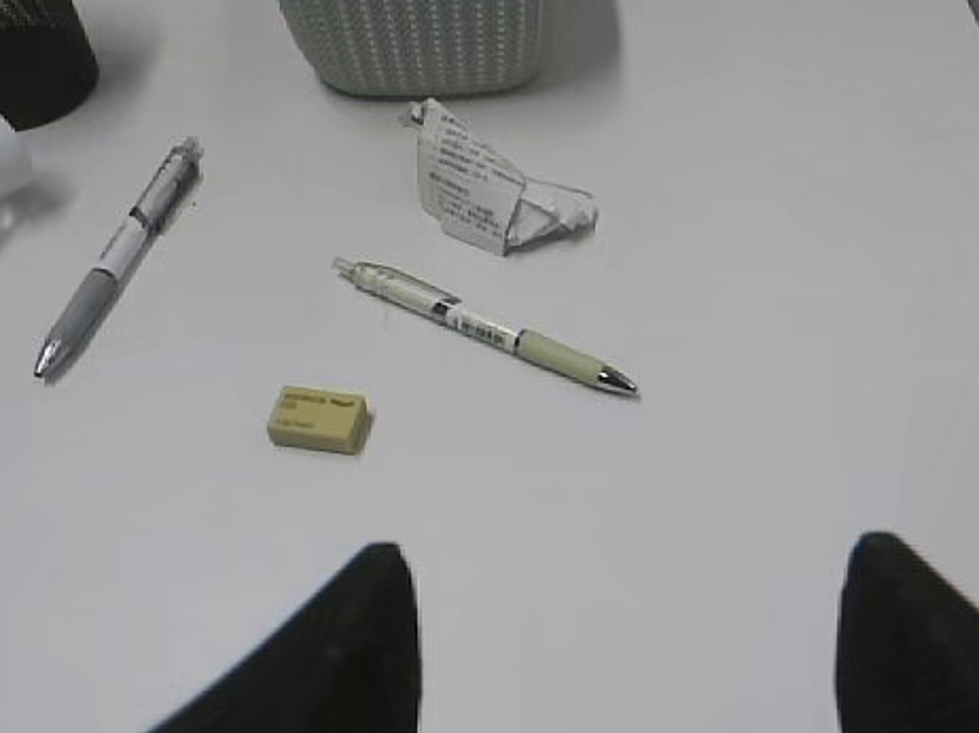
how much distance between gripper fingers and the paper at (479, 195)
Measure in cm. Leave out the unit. 36.5
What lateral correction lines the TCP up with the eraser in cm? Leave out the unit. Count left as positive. 11.8
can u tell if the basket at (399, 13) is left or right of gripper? left
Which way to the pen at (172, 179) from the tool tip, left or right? left
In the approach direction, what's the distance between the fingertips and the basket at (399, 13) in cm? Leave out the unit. 41.8
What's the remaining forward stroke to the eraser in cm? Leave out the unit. 26.1
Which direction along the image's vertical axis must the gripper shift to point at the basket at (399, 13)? up
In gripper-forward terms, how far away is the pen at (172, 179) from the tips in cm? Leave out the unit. 38.1
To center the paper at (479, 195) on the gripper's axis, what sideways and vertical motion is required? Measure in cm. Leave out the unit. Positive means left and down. 6.2, 3.5
